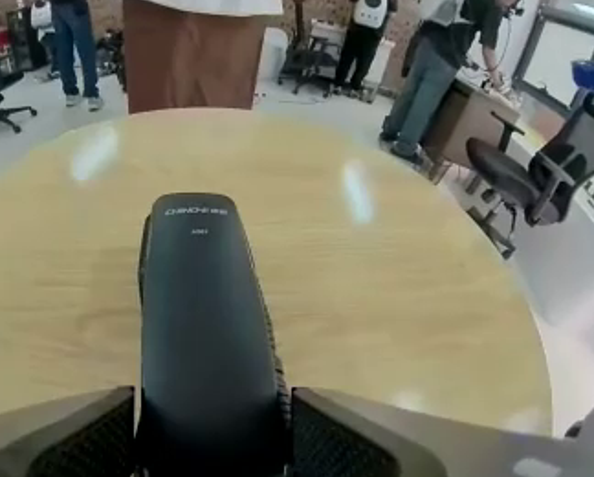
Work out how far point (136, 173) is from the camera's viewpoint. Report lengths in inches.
about 10.3 inches
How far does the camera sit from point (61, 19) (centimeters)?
about 126.3 centimeters
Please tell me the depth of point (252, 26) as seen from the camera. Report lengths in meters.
about 0.670 meters
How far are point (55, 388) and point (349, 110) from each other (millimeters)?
about 3213 millimeters
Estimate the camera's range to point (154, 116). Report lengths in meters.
about 0.359 meters
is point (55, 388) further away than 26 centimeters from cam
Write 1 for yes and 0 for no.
0
